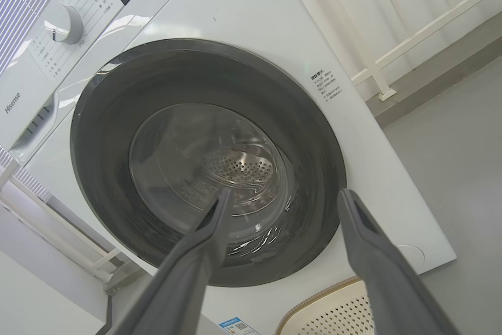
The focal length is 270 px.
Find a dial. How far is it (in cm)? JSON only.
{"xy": [63, 25], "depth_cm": 37.2}
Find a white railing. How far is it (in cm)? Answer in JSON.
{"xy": [374, 65], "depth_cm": 116.6}
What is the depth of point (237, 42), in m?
0.38
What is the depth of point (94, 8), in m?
0.37
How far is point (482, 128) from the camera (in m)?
0.79
